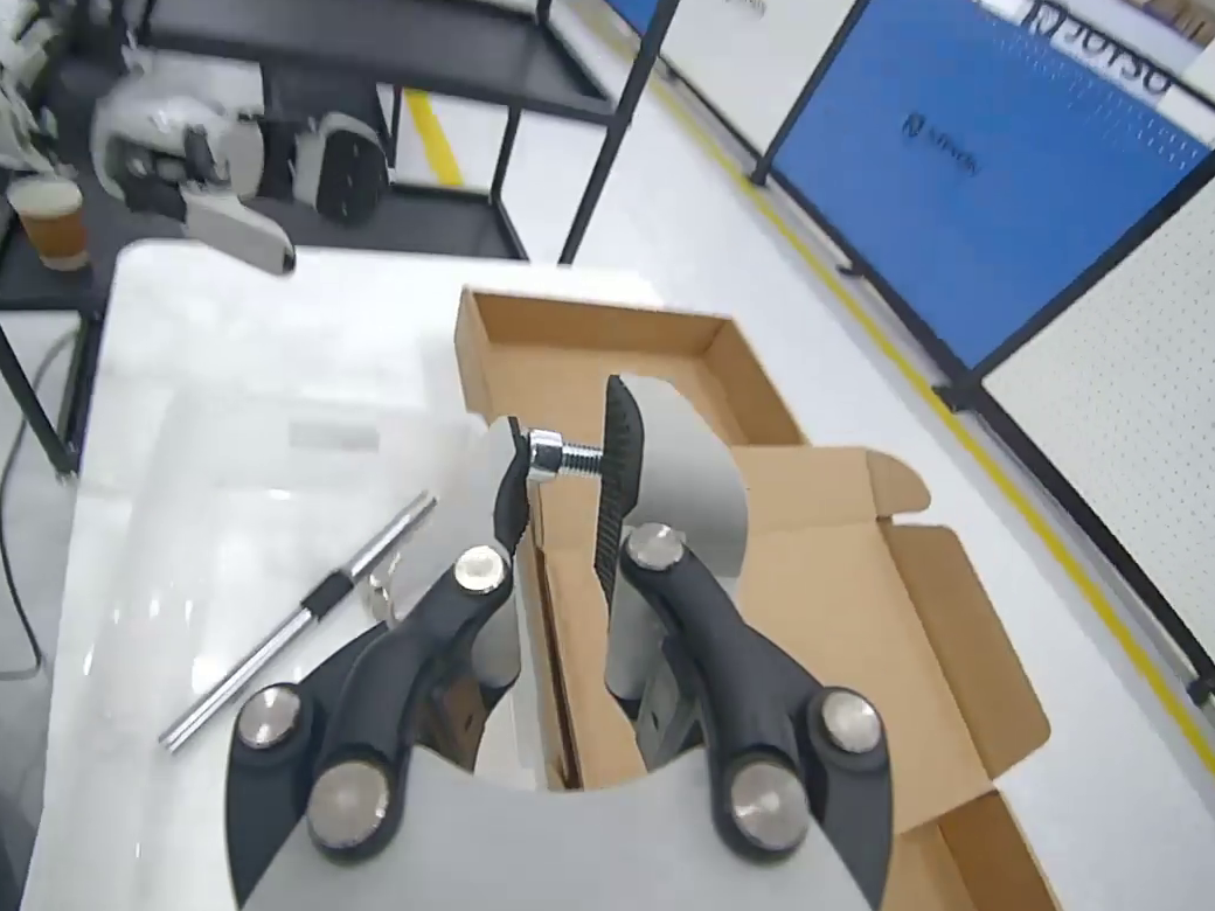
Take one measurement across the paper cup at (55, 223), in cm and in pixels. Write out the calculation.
Actual size ≈ 6.2 cm
Opposite edges: (23, 227), (82, 221)
Size in the image = √((82 - 23)² + (227 - 221)²) = 59 px
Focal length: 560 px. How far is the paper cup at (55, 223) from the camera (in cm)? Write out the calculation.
Distance = focal length · actual size / size in the image = 560 · 6.2 / 59 = 58.8 cm
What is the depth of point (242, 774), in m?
0.062
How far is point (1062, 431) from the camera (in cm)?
169.6
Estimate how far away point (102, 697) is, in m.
0.293
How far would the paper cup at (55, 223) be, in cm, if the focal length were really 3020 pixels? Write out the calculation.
Distance = focal length · actual size / size in the image = 3020 · 6.2 / 59 = 317.4 cm
